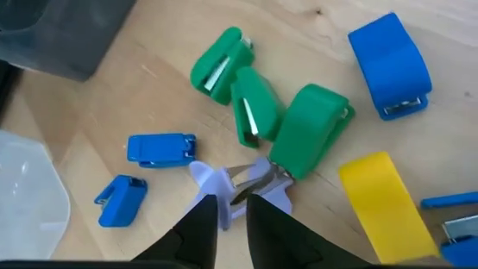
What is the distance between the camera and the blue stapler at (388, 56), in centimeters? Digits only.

9.9

